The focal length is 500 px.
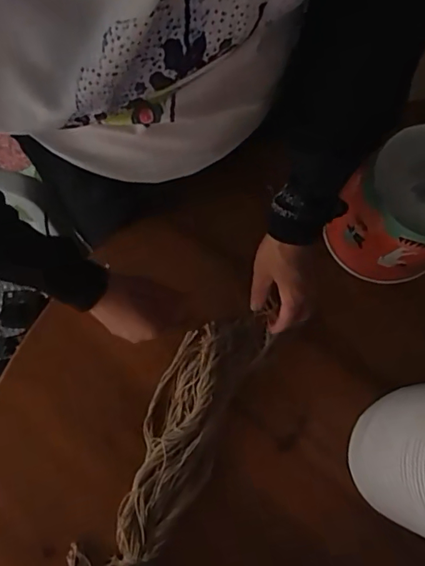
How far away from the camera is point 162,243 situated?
60.9 centimetres

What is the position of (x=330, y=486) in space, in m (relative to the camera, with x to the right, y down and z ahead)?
(0.136, 0.240, 0.591)

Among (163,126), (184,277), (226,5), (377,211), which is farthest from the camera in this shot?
(184,277)

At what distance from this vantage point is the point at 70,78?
266 millimetres

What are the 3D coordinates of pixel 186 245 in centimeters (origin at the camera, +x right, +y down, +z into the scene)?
(-3.5, -4.4, 61.6)

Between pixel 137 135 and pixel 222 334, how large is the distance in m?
0.302

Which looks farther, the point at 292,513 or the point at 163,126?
the point at 292,513

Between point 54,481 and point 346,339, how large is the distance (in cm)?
40.1

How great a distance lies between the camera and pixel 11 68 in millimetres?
254

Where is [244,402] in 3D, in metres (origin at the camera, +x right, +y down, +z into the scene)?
(0.036, 0.147, 0.606)

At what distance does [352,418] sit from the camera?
61.6 centimetres

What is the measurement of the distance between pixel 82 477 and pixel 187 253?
0.991 ft

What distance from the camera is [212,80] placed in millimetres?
365

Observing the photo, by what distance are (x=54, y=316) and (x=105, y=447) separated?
0.588ft

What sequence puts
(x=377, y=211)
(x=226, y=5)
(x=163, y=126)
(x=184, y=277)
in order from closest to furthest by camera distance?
(x=226, y=5) → (x=163, y=126) → (x=377, y=211) → (x=184, y=277)

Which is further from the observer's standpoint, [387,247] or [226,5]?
[387,247]

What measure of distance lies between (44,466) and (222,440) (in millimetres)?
221

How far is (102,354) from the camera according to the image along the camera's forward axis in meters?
0.634

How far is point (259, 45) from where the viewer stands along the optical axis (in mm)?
365

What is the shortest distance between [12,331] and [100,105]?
0.805 m

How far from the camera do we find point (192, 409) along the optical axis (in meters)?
0.584

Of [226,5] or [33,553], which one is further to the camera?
[33,553]

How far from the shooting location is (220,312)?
2.050 feet
